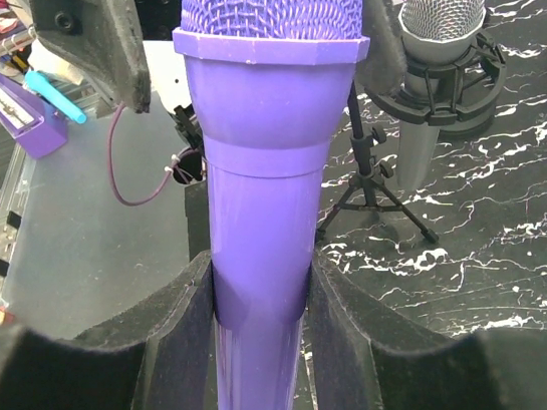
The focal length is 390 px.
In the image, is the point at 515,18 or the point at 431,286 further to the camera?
the point at 515,18

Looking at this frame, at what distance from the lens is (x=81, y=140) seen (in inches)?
34.50

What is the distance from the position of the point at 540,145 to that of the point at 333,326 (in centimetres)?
57.8

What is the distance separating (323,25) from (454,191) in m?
0.511

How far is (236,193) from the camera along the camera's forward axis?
0.105 meters

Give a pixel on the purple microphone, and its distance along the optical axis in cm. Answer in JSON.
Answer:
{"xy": [261, 163], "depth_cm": 9.9}

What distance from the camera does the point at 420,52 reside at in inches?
9.80

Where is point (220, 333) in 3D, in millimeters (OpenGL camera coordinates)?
(-19, -45, -137)

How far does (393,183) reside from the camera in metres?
0.570

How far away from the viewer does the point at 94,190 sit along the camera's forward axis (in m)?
0.773

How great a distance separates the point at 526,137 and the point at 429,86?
1.245 feet

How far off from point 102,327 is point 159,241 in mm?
598

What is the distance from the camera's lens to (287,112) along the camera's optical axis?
9.0 centimetres

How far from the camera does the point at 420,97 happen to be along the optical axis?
0.269 metres

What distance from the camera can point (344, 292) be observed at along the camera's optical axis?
3.96 inches

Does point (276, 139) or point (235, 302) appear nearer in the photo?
point (276, 139)

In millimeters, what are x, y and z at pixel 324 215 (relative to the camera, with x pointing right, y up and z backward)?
(75, -15, -582)

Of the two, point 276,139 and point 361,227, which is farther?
point 361,227
